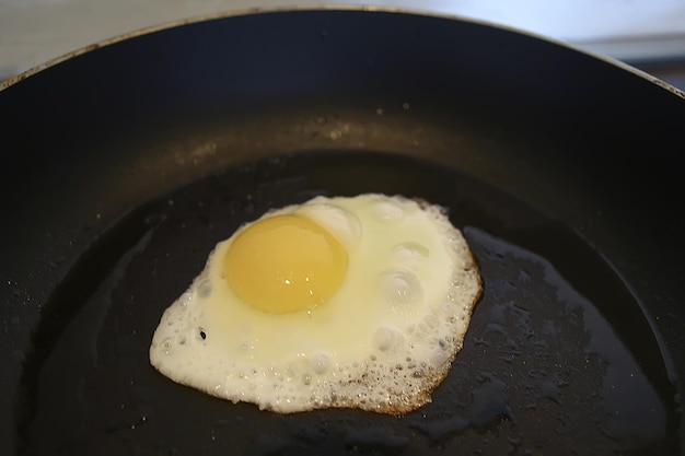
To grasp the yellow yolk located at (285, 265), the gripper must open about 4.0 cm.
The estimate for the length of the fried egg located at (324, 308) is 10.8 cm.
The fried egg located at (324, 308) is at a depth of 29.6 cm.
